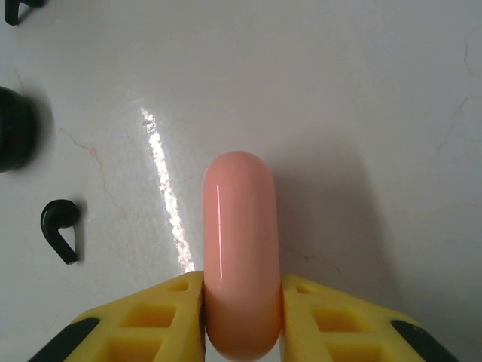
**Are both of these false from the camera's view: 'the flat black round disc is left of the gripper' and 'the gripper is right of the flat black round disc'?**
no

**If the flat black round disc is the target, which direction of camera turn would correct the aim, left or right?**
left

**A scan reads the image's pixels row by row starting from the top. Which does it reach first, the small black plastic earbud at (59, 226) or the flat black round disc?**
the flat black round disc

